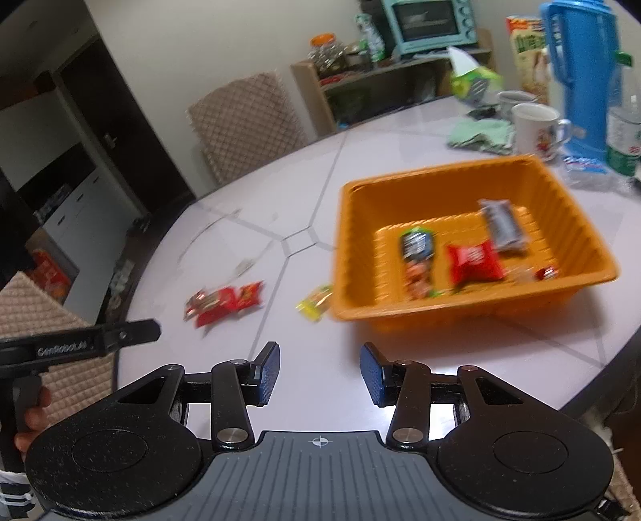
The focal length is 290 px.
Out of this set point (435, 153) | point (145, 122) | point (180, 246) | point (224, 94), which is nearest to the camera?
point (435, 153)

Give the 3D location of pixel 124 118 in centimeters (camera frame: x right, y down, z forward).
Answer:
(-192.7, -156.8, 218.3)

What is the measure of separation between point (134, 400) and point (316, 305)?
28.1 centimetres

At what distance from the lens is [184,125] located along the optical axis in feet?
4.104

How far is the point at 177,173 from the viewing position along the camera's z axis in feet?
8.855

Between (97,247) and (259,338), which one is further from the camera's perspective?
(97,247)

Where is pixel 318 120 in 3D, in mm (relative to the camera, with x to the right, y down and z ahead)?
(-8, -718, 1249)

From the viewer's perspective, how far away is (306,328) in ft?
1.096

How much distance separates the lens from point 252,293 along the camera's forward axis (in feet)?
1.242

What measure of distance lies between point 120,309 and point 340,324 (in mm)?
2165

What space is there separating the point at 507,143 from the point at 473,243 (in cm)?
25.6

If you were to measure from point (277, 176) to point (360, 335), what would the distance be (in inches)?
17.85

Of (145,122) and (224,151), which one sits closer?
(224,151)

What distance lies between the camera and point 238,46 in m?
1.060

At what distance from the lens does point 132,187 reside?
8.830 feet

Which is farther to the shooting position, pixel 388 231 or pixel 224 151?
pixel 224 151

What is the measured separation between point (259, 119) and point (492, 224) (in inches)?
44.24

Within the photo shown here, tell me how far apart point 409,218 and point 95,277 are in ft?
8.108

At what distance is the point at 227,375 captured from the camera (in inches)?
3.29

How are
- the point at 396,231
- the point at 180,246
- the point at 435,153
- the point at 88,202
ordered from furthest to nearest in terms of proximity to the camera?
the point at 88,202
the point at 180,246
the point at 435,153
the point at 396,231

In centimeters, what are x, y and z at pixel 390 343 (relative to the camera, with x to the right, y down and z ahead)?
(7.0, 6.6, 28.6)

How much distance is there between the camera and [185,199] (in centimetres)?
280.3

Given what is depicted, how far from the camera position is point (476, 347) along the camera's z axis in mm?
249
